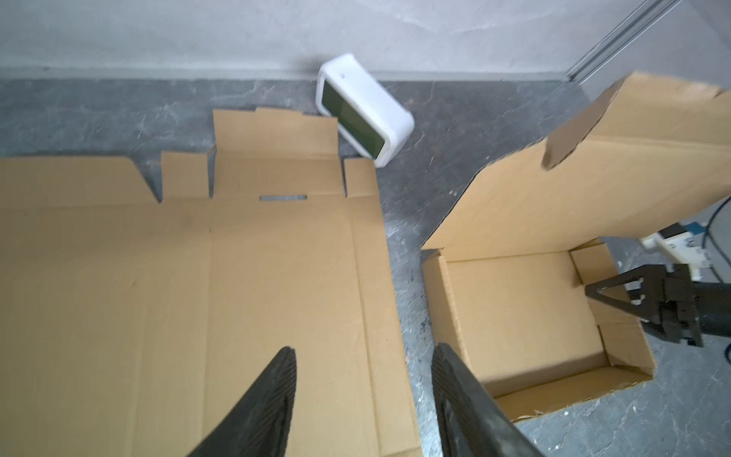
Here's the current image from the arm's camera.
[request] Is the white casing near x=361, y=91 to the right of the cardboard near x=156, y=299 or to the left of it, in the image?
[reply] right
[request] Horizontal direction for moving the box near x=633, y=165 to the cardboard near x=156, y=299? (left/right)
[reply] left
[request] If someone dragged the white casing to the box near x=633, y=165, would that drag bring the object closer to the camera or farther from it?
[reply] closer
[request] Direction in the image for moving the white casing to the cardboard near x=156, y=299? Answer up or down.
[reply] down
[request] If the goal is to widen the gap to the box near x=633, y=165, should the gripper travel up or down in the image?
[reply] down
